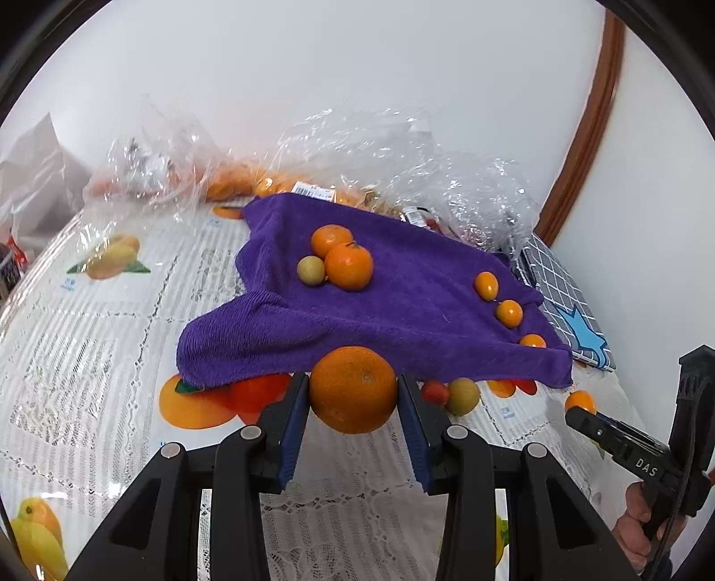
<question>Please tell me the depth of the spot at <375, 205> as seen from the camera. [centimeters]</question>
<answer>38</answer>
